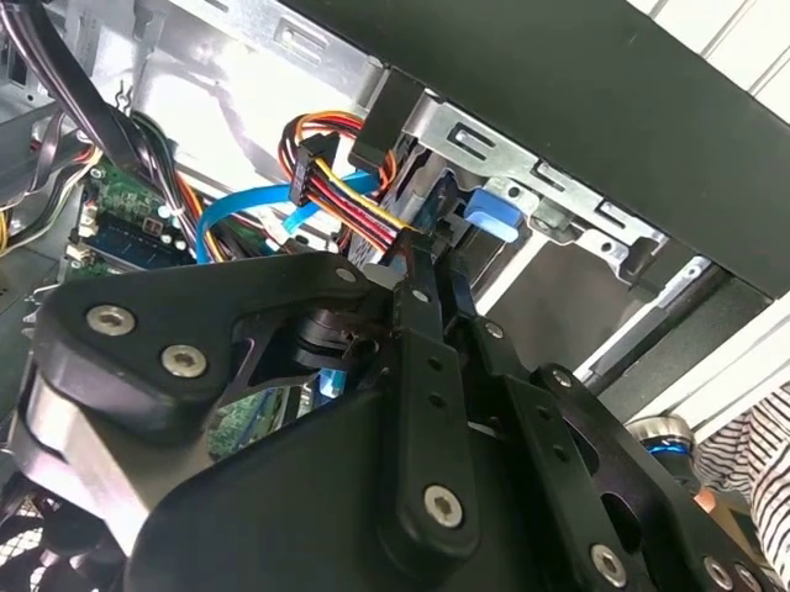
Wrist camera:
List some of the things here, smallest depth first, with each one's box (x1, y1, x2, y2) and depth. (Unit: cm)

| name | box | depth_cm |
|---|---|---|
| blue plastic latch | [464, 189, 522, 243] | 14.1 |
| black cable bundle | [0, 0, 141, 176] | 14.5 |
| black power connector | [289, 132, 339, 207] | 15.3 |
| multicolored power cable | [278, 111, 407, 252] | 15.4 |
| green circuit board | [93, 162, 164, 224] | 29.7 |
| black cable bundle | [7, 164, 83, 249] | 29.9 |
| green circuit board | [67, 258, 118, 281] | 32.3 |
| green circuit board | [209, 388, 286, 459] | 41.4 |

